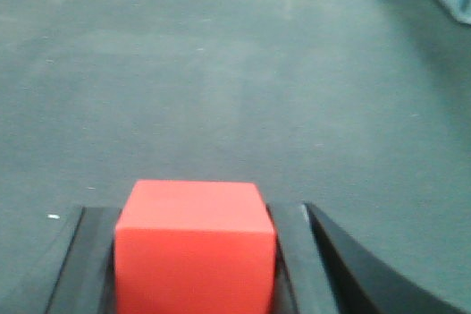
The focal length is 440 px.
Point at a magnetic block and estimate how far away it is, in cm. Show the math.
Location: (195, 242)
Edge pixels: (115, 262), (274, 262)
Size in pixels = 274 − 115 = 159 px
Real size ≈ 3.4 cm
Distance = focal length × real size ÷ size in pixels = 440 × 3.4 ÷ 159 = 9.4 cm
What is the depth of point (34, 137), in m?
0.49
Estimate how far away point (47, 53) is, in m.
0.64
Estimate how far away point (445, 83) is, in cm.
57.8
